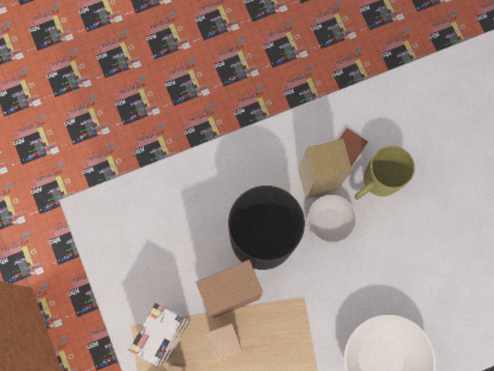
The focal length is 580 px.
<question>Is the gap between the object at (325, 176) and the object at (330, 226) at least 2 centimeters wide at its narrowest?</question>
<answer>no</answer>
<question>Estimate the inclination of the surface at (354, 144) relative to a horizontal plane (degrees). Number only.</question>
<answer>0</answer>
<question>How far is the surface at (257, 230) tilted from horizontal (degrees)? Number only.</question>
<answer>0</answer>
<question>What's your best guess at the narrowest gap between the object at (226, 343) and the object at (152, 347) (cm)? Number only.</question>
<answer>4</answer>
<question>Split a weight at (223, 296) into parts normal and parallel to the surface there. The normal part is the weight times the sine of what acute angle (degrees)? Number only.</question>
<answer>90</answer>
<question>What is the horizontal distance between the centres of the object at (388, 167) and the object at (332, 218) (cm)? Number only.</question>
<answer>13</answer>
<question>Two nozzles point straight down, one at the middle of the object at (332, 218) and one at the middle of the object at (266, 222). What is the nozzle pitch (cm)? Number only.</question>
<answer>13</answer>
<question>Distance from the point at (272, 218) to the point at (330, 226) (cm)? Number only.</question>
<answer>11</answer>
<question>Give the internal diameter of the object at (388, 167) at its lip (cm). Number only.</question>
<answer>7</answer>
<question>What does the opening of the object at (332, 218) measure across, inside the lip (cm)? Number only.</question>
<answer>8</answer>
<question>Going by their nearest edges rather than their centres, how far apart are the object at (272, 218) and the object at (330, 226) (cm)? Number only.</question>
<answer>2</answer>
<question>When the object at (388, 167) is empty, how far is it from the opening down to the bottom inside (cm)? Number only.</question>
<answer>7</answer>
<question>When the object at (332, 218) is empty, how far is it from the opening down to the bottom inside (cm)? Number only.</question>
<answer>3</answer>
